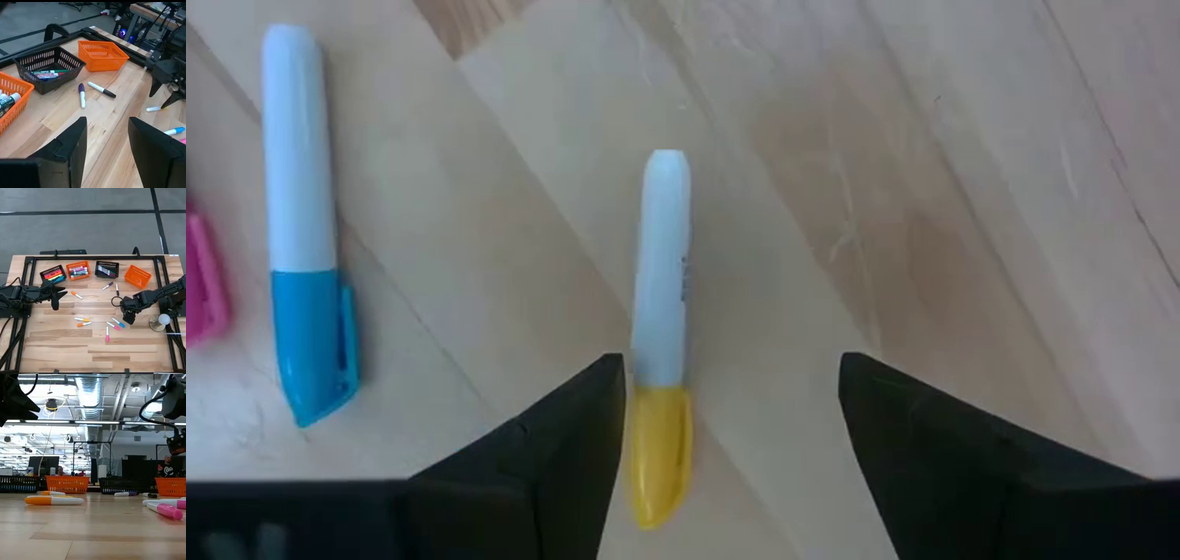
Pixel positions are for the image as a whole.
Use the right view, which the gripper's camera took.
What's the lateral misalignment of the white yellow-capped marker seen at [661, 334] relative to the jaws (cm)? left 1.6
